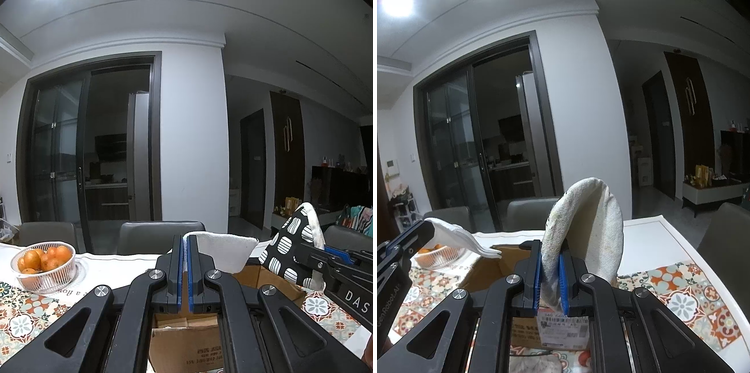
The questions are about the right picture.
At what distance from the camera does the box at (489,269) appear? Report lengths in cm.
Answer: Approx. 30 centimetres.
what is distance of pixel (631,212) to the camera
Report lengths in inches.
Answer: Approx. 59 inches.
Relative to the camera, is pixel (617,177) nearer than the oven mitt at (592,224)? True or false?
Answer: False.
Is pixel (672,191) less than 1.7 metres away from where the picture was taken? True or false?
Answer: False.
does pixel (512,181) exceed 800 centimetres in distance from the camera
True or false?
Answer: False.
